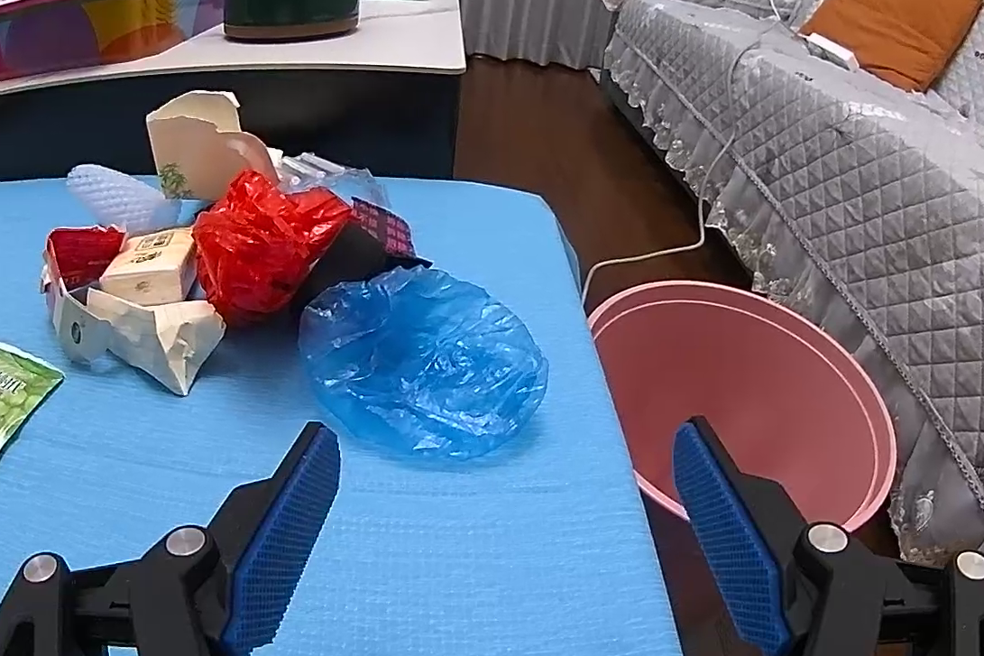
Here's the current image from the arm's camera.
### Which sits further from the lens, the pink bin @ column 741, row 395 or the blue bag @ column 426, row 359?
pink bin

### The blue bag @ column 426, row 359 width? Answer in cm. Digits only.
10.6

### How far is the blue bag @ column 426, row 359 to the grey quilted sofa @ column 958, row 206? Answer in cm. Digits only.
57.8

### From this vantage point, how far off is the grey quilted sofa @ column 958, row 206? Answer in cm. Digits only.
44.9

